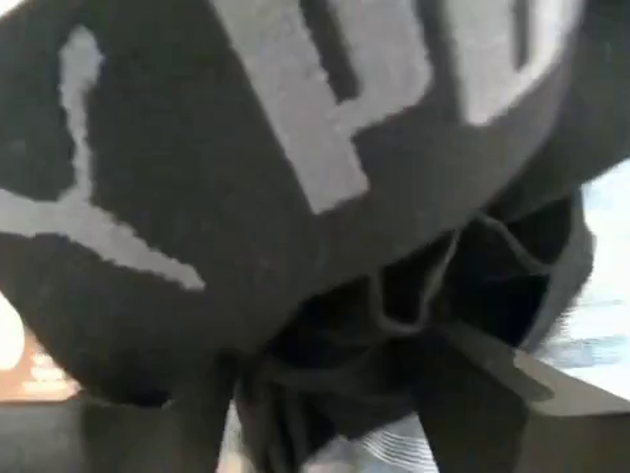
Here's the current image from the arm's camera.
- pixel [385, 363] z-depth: 9.6 cm
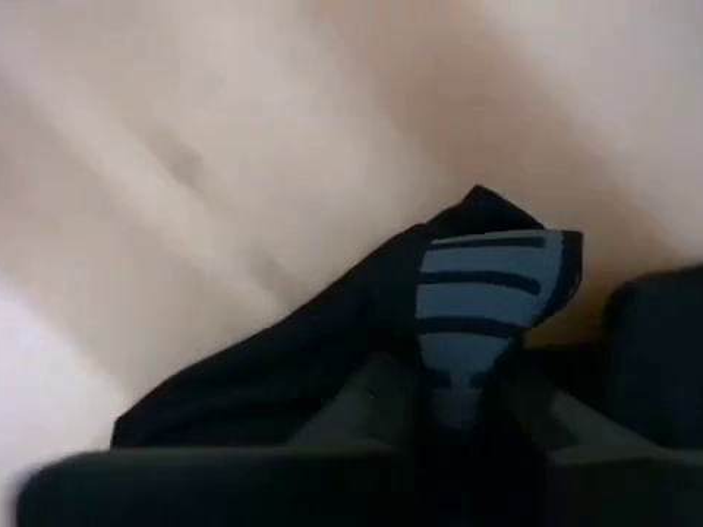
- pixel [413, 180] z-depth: 10.7 cm
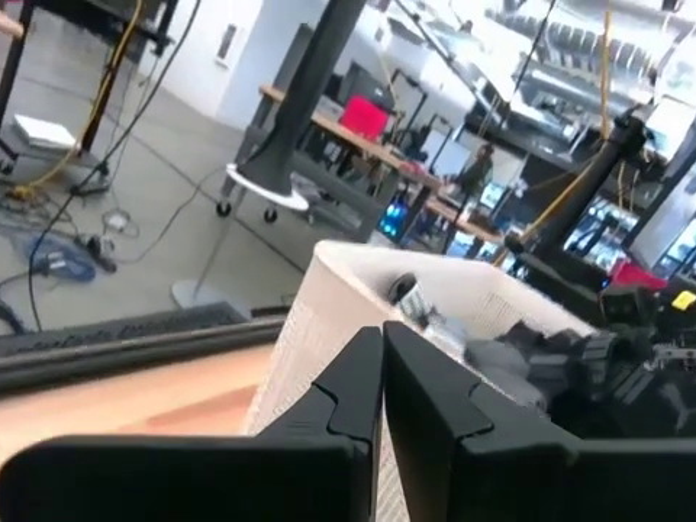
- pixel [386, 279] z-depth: 33.8 cm
